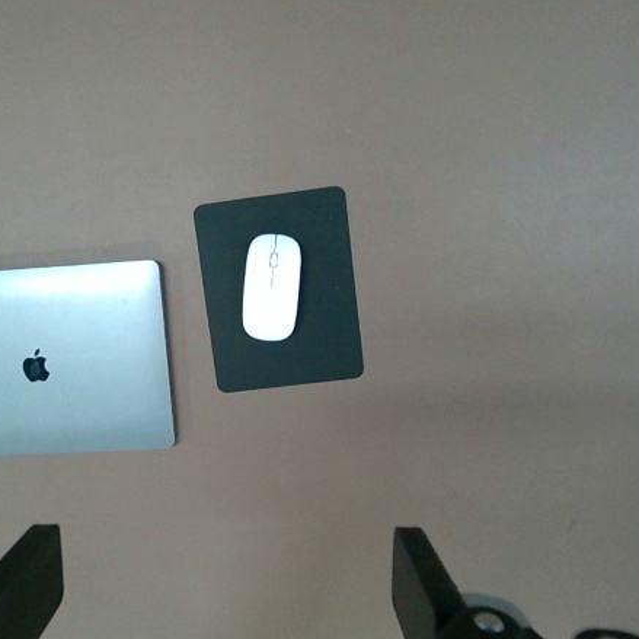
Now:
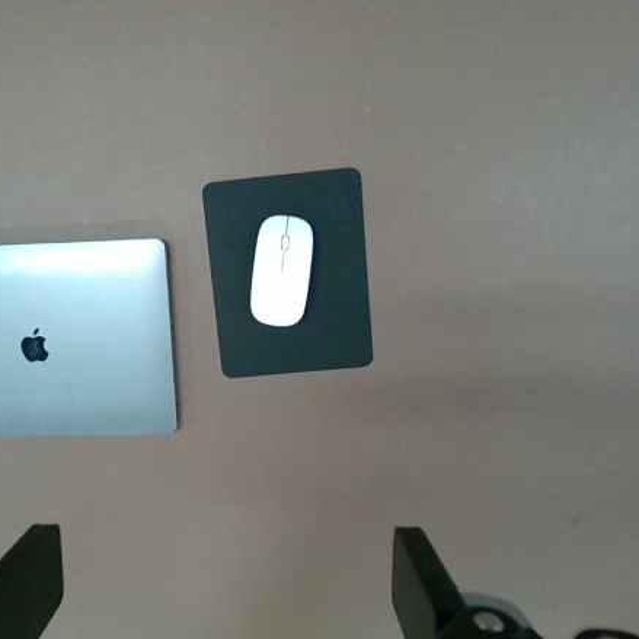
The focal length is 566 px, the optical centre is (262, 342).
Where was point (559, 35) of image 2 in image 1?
[531, 54]
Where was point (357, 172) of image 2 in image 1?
[341, 190]
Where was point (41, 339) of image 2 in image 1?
[42, 360]
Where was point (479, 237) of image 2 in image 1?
[462, 249]
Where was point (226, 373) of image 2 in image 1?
[221, 388]
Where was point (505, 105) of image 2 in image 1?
[482, 122]
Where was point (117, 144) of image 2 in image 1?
[111, 171]
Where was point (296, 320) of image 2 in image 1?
[287, 335]
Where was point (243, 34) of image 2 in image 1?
[228, 63]
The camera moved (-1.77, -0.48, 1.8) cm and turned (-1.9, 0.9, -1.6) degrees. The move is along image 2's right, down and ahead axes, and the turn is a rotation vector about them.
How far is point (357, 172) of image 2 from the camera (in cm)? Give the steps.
Same point in image 1: (341, 190)
Lens distortion: small
Without the rotation = (341, 190) rotated by (1.9, -0.9, 1.6) degrees = (337, 172)
Parallax in x = 337 - 357 = -20 px
Pixels from centre = 337 - 262 = 75 px
Depth = (focal length × move right - pixels from centre × move ahead) / parallax = (566 × (-1.77) - 75 × 1.8) / (-20) = (-1001.82 - 135) / (-20) = -1136.82 / (-20) = 56.8 cm
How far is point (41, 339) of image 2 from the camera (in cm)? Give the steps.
Same point in image 1: (42, 360)
Lens distortion: small
Without the rotation = (42, 360) rotated by (1.9, -0.9, 1.6) degrees = (32, 335)
Parallax in x = 32 - 41 = -9 px, too small to triangulate
Depth by eye ≈ 61.1 cm
